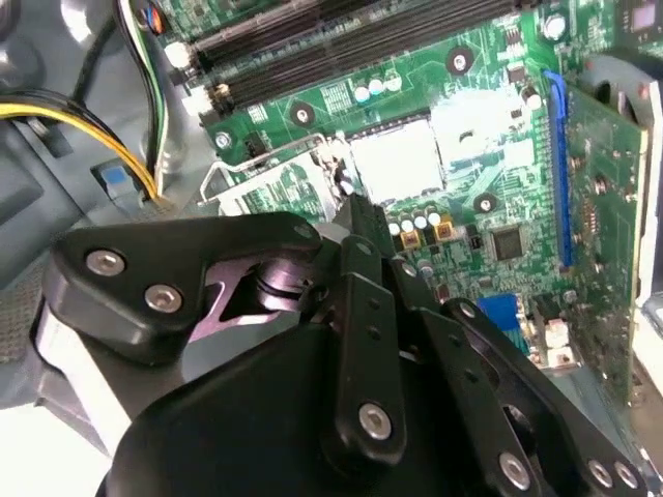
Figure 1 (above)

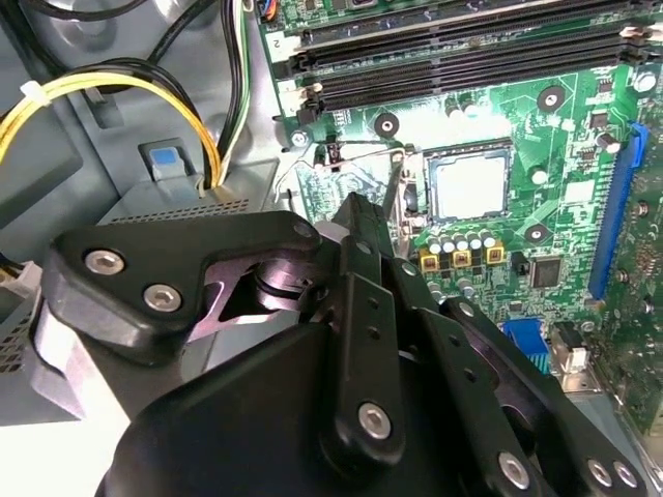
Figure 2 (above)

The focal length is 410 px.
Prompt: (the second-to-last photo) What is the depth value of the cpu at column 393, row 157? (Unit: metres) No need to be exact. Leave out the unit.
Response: 0.20

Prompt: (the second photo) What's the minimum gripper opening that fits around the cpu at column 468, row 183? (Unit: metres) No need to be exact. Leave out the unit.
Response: 0.04

